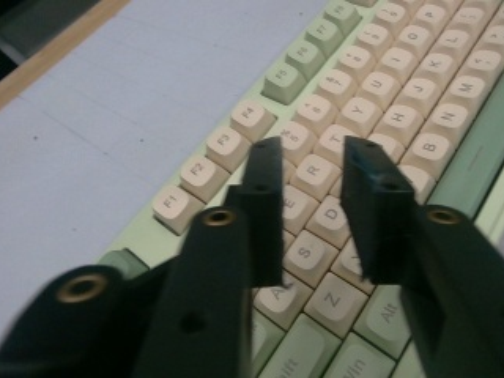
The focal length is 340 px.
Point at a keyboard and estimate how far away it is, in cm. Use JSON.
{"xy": [441, 77], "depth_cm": 16.4}
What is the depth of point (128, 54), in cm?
30.2
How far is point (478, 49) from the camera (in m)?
0.170
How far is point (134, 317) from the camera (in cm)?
6.2
